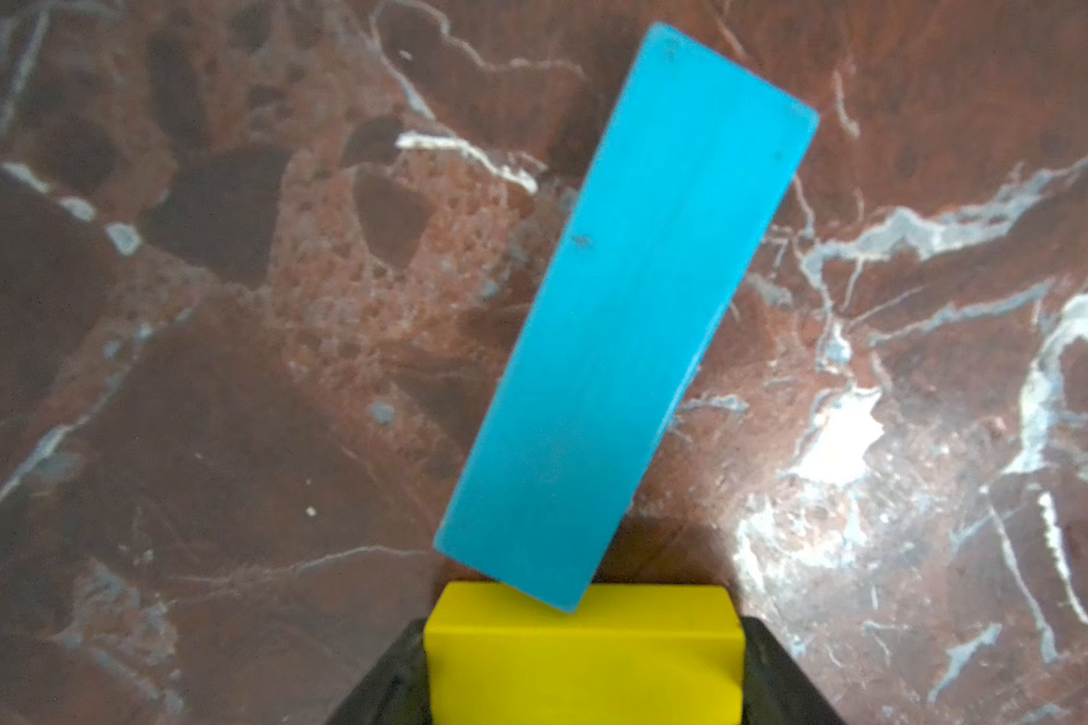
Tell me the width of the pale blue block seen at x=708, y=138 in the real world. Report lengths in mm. Roughly 29mm.
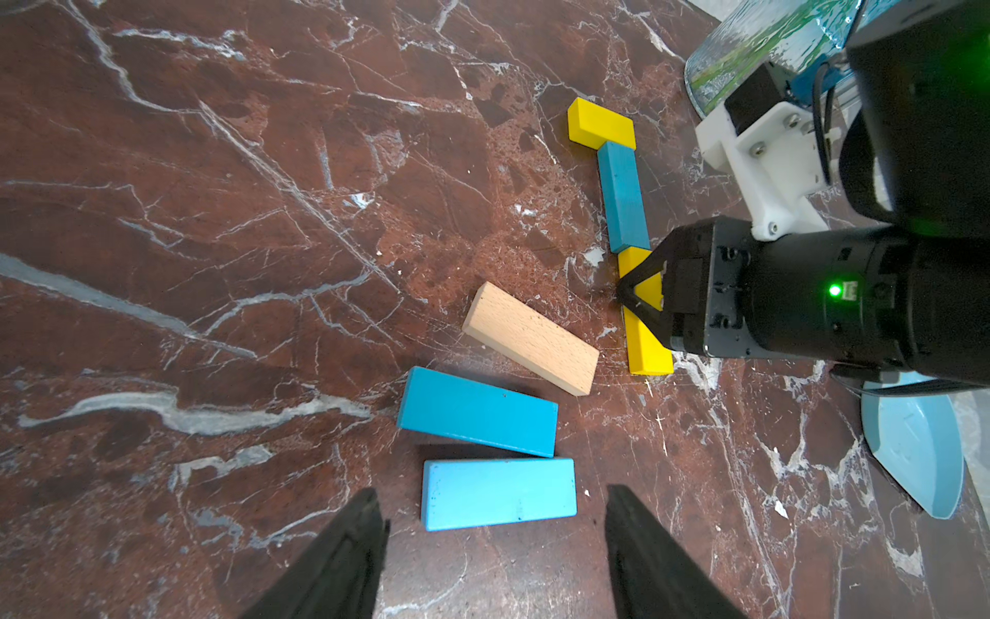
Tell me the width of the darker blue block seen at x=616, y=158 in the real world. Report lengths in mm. Roughly 33mm.
